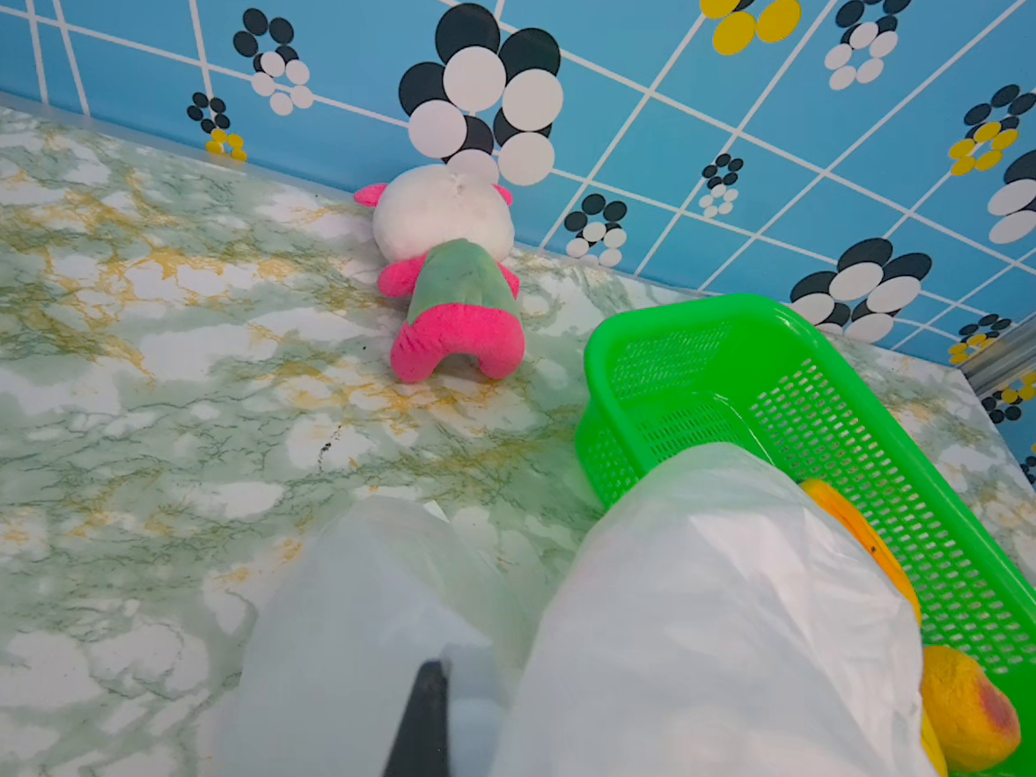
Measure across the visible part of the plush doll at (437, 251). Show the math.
Actual size ≈ 16.0 cm
Edges: (430, 164), (447, 355)
Apparent size = √((447 - 430)² + (355 - 164)²) = 192 px
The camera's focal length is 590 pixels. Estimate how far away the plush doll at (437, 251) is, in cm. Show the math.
Depth = focal length · actual size / apparent size = 590 · 16.0 / 192 = 49.2 cm
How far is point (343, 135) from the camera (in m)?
0.561
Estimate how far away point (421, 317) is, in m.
0.435
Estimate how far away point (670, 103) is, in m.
0.538
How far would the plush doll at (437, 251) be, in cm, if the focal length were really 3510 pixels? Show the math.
Depth = focal length · actual size / apparent size = 3510 · 16.0 / 192 = 292.5 cm
